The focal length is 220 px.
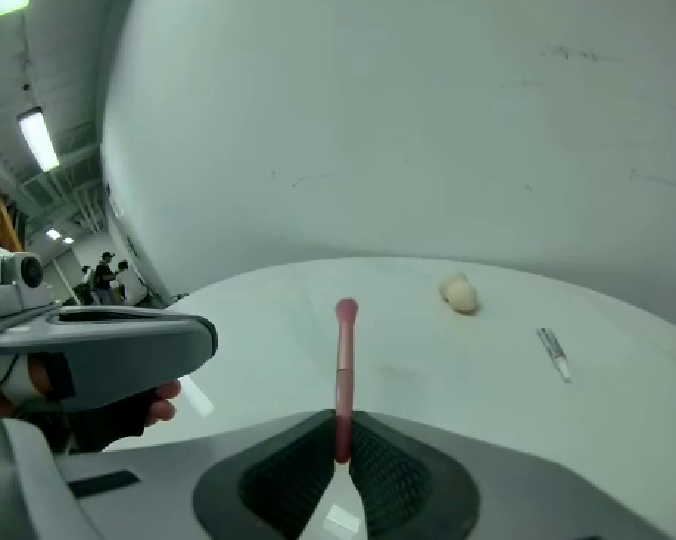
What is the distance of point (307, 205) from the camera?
50.3 cm

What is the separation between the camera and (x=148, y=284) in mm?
3115

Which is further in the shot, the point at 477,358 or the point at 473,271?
the point at 473,271

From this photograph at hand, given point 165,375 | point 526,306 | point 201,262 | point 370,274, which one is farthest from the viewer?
point 201,262

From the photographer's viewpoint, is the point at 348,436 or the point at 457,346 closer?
the point at 348,436

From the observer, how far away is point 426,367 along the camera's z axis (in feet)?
0.672

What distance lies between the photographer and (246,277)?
57.2 centimetres

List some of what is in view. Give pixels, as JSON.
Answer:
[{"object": "pink brush", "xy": [345, 368]}]

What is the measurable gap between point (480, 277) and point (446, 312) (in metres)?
0.103

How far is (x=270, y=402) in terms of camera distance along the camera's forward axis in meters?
0.212

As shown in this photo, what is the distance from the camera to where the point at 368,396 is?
0.634ft

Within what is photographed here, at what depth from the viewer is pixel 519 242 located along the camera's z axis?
11.36 inches

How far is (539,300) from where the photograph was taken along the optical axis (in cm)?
23.2

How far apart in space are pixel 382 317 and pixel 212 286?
1.724ft

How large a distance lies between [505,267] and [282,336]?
1.225 feet

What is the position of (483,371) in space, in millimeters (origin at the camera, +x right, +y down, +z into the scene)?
(145, 97, 180)

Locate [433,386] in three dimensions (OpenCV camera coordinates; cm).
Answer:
(9.2, 11.0, 18.4)

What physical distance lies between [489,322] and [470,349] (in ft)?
0.166
